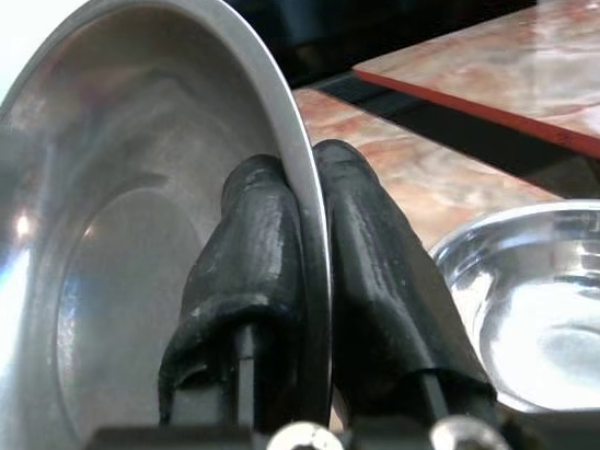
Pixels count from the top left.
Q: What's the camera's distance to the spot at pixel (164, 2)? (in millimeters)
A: 113 millimeters
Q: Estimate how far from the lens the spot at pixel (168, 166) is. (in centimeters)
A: 14.6 centimeters
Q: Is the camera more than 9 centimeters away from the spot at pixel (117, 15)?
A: yes
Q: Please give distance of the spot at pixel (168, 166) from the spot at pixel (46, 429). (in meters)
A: 0.107 meters
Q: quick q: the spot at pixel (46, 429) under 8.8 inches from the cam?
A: yes
